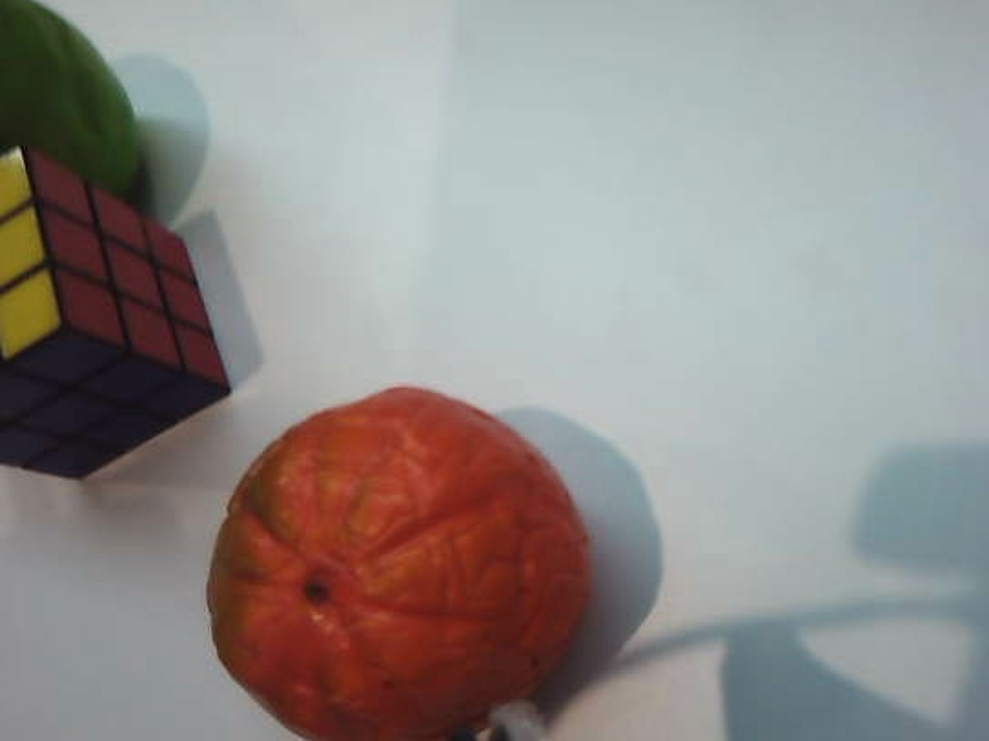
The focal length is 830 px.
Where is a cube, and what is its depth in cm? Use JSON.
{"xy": [93, 348], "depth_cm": 20.1}
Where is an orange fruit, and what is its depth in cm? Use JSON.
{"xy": [397, 590], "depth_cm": 13.9}
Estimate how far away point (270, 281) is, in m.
0.25
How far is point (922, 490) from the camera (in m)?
0.18
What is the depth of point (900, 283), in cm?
19.6
